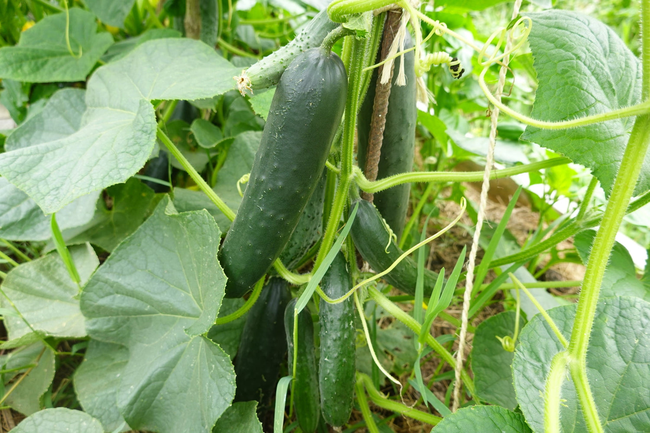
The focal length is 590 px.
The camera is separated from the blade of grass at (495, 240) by 463 millimeters.
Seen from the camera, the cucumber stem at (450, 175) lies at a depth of 442 millimeters.
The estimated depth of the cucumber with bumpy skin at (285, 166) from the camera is 380 millimeters.
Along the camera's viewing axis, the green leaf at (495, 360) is 467 millimeters out.
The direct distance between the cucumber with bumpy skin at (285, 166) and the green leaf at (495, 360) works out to 234 millimeters.
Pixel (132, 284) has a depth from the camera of 482 millimeters.
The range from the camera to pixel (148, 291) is 479 millimeters.
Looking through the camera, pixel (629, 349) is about 370 millimeters away.
